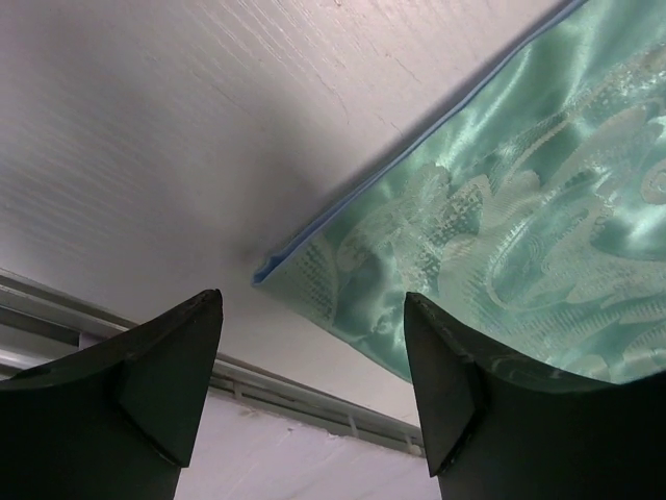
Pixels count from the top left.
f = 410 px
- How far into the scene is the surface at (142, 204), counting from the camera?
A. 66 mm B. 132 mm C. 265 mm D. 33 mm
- B
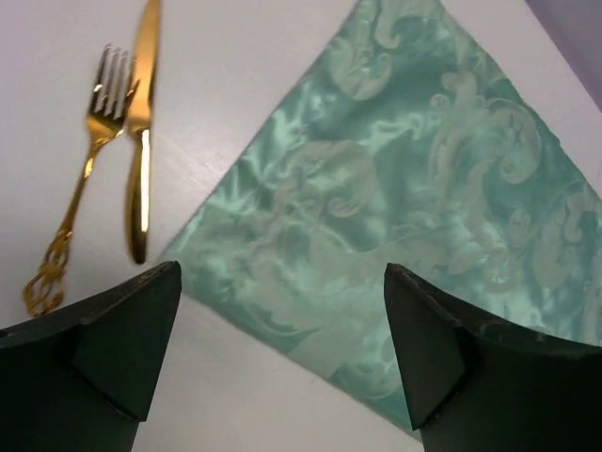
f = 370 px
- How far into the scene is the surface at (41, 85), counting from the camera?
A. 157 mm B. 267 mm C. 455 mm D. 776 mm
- B
